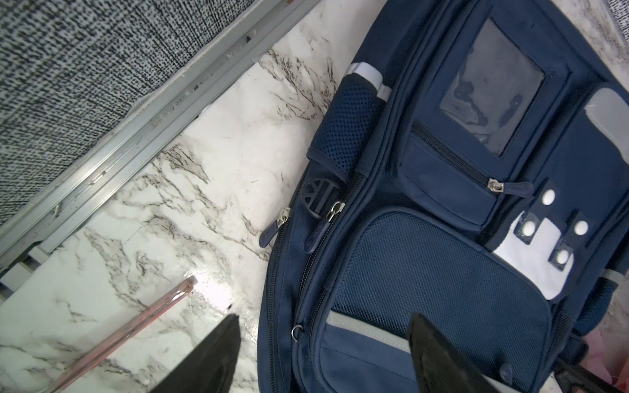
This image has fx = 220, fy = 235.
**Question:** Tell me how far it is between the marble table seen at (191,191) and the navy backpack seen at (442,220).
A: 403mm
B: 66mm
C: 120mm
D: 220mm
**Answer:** D

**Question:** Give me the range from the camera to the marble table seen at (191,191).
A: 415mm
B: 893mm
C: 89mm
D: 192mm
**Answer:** D

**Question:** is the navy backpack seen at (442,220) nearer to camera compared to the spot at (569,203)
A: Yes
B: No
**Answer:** A

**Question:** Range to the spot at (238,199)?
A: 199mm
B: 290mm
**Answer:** A

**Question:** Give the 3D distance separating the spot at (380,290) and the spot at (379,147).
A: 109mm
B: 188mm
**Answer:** A

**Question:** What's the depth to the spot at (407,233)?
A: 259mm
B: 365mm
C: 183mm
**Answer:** C

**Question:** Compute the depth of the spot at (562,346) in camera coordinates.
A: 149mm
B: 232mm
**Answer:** B

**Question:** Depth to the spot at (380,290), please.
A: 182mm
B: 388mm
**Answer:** A

